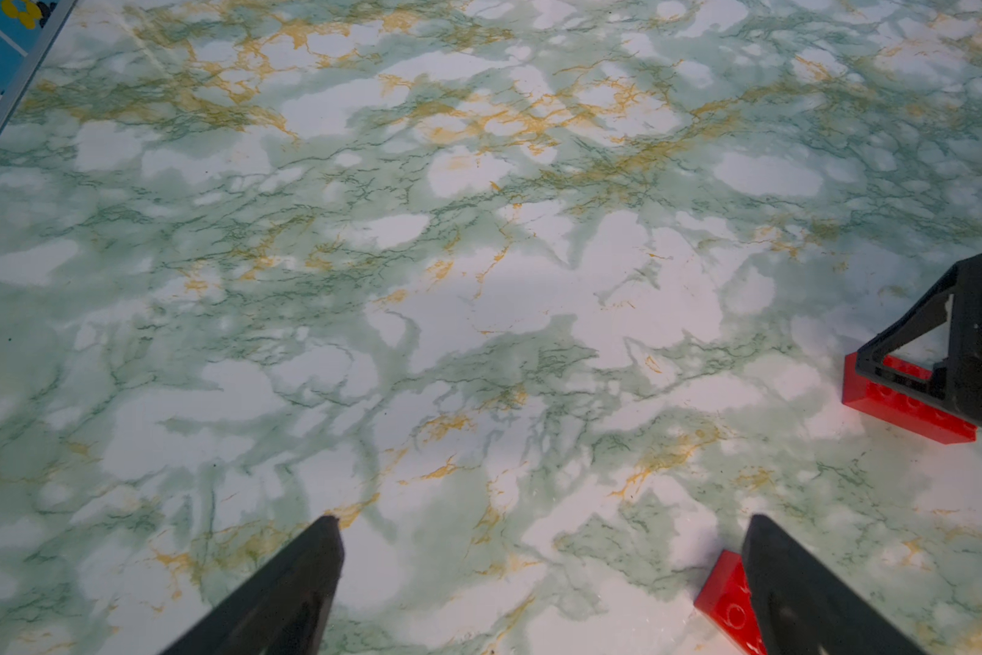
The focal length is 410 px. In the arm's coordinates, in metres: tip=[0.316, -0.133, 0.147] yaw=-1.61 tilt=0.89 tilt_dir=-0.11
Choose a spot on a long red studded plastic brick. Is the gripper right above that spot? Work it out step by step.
Long red studded plastic brick: at (724, 598)
Where the gripper would land: (510, 516)
Error right in the picture ~ 0.101 m
Error up in the picture ~ -0.034 m
Picture right, in the arm's axes = (cos(yaw), sin(yaw)) = (cos(-1.61), sin(-1.61)) = (-0.039, -0.999)
Picture up, in the arm's axes = (-sin(yaw), cos(yaw)) = (0.999, -0.039)
Move = error right * picture right + error up * picture up = 0.101 * (-0.039, -0.999) + (-0.034) * (0.999, -0.039) = (-0.038, -0.100) m
Goal = tip + move = (0.316, -0.133) + (-0.038, -0.100) = (0.278, -0.233) m
Length of the move = sqrt((-0.038)**2 + (-0.100)**2) = 0.107 m
Lined up (within 0.02 m)? 0.107 >= 0.02, so no
